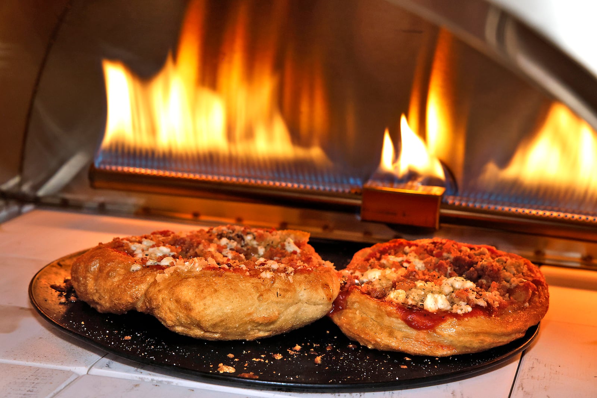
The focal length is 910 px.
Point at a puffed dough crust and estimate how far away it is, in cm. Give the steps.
Position in the image: (211, 281)
Opposite edges: (71, 276), (338, 287)
Apparent size = √((338 - 71)² + (287 - 276)²) = 267 px
Actual size ≈ 16.2 cm
Distance from the camera = focal length × actual size / apparent size = 910 × 16.2 / 267 = 55.2 cm
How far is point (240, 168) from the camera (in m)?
0.799
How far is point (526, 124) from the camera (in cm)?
71.5
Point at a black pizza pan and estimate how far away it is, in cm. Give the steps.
Position in the image: (258, 358)
Opposite edges: (33, 304), (520, 351)
Apparent size = √((520 - 33)² + (351 - 304)²) = 489 px
Actual size ≈ 28.8 cm
Distance from the camera = focal length × actual size / apparent size = 910 × 28.8 / 489 = 53.6 cm
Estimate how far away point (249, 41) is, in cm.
73.8
